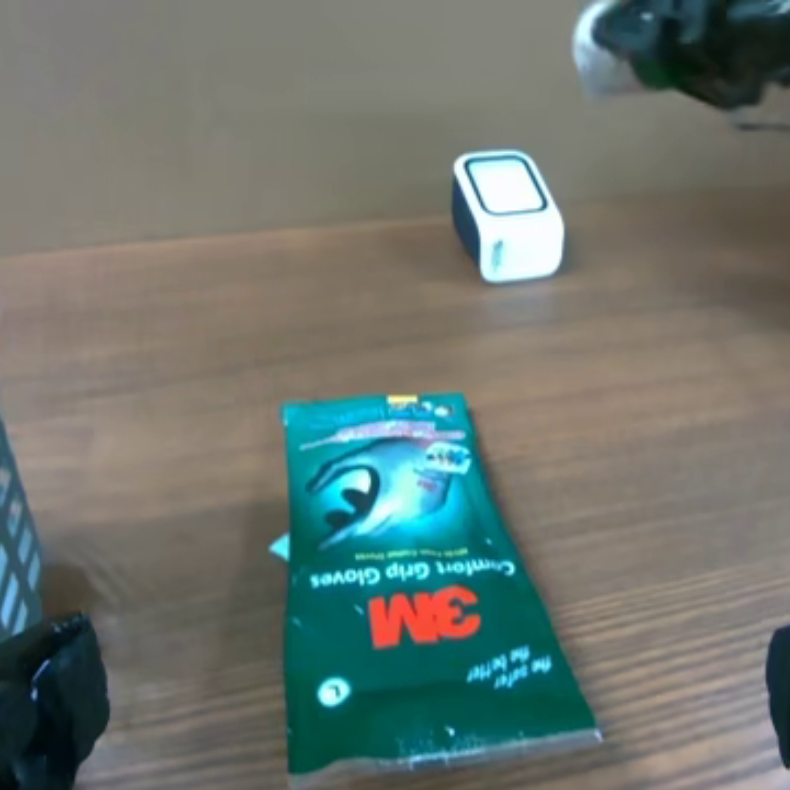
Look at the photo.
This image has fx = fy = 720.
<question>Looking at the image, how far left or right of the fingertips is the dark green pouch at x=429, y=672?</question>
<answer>1.0 cm left</answer>
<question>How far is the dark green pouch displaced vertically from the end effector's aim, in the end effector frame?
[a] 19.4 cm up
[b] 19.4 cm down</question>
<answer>b</answer>
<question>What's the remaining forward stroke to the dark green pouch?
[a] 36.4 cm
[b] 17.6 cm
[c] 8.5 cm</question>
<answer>b</answer>
